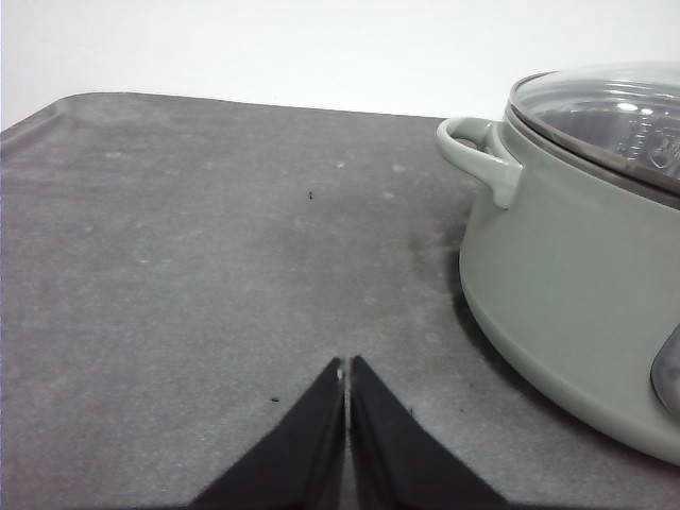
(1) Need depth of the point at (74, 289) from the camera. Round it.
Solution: Relative to the camera, the point at (74, 289) sits at a depth of 32 cm.
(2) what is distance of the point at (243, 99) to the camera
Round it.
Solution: Measured from the camera, the point at (243, 99) is 71 cm away.
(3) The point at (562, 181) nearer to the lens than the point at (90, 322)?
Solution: Yes.
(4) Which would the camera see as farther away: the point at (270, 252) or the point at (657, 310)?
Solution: Seen from the camera, of the point at (270, 252) and the point at (657, 310) the further one is the point at (270, 252).
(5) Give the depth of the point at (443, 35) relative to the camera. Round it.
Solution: Measured from the camera, the point at (443, 35) is 67 cm away.
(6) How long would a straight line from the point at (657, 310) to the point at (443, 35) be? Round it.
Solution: The distance separating the point at (657, 310) and the point at (443, 35) is roughly 58 cm.
